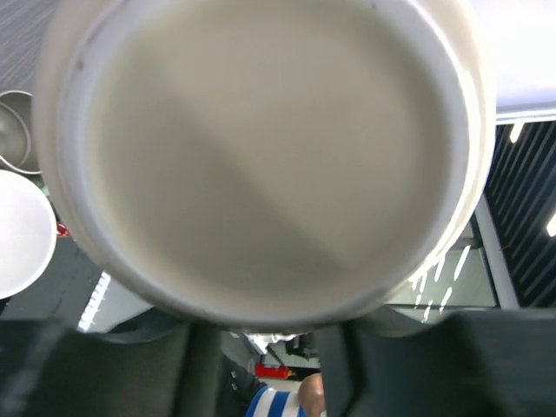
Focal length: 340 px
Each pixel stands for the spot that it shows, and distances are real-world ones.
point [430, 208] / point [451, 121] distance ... 1.6 cm
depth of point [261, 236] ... 6.9 cm
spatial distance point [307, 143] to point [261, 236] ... 2.1 cm
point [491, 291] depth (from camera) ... 394.7 cm
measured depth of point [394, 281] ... 6.9 cm
